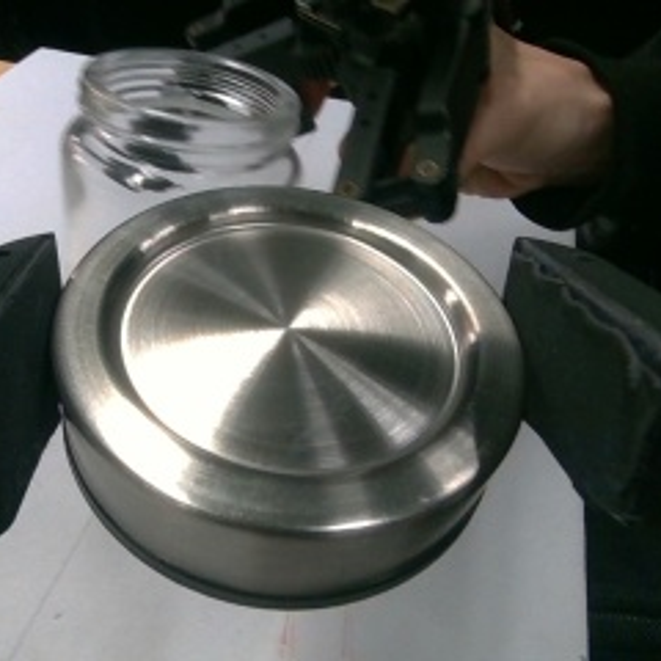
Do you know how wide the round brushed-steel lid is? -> 70 mm
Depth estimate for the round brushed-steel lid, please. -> 92 mm
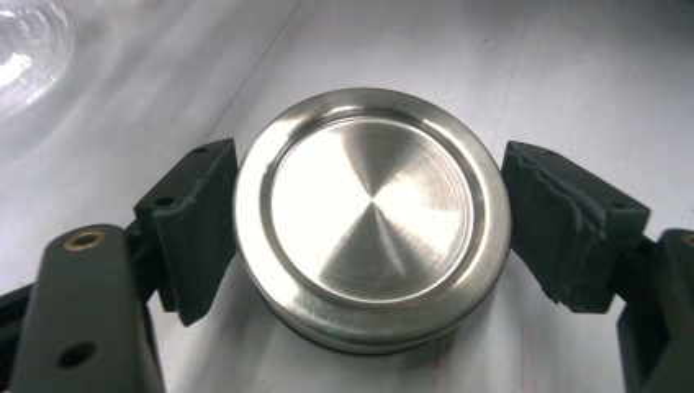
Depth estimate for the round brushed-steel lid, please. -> 84 mm
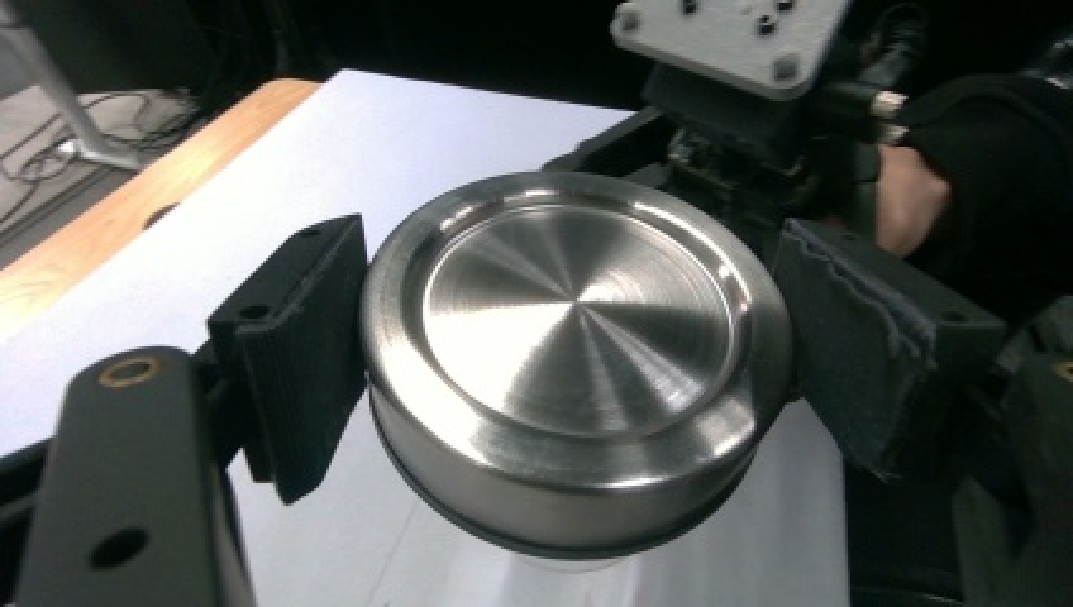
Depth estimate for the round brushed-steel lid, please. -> 90 mm
